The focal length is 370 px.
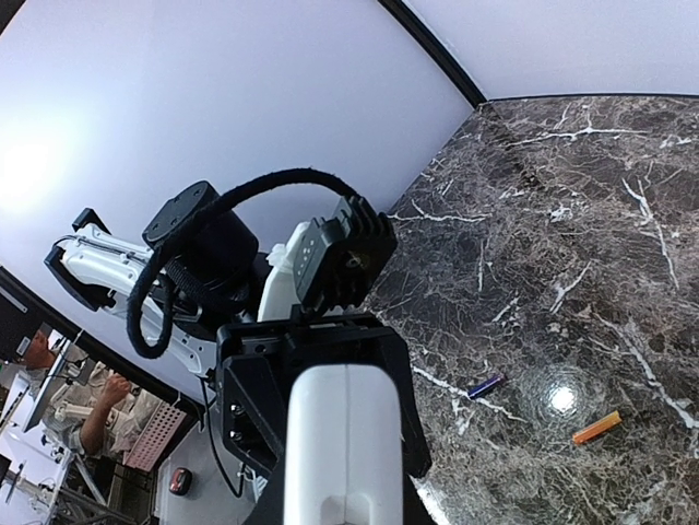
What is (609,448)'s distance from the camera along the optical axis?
0.708 ft

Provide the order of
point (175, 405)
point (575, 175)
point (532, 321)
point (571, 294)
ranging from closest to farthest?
point (571, 294) < point (532, 321) < point (575, 175) < point (175, 405)

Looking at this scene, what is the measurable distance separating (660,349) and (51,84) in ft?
3.29

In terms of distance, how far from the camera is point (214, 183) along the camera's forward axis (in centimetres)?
70.1

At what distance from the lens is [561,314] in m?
0.33

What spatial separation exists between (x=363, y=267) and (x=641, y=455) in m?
0.26

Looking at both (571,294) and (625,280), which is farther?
(571,294)

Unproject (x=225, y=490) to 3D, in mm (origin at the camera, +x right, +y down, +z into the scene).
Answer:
(-202, 402, 561)

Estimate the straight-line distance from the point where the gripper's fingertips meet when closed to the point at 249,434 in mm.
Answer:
108

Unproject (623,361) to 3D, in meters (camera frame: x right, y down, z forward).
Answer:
(0.244, 0.084, 0.251)

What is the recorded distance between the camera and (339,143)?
75.0 centimetres

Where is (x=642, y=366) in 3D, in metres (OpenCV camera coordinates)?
(0.253, 0.086, 0.232)

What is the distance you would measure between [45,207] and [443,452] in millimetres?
824

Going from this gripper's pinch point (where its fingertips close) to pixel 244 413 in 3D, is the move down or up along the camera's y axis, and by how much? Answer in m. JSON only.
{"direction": "down", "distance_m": 0.026}

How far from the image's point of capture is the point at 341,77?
28.12 inches

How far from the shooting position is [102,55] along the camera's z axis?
1.845ft

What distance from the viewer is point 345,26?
68.7 centimetres

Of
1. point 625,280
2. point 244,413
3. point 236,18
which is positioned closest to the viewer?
point 244,413

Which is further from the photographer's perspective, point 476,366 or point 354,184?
point 354,184

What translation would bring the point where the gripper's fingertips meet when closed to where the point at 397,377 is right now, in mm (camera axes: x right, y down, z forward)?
(31, 9, 99)

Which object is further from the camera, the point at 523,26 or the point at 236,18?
the point at 236,18

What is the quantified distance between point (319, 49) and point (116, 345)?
30.89 inches

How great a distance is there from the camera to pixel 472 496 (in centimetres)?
28.1

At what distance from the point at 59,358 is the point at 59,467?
3275mm

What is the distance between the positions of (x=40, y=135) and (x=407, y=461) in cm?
83.6

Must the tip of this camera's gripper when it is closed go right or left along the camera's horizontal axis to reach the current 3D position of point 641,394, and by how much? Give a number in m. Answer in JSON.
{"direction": "right", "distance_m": 0.243}

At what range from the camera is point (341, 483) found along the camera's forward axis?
0.05 meters
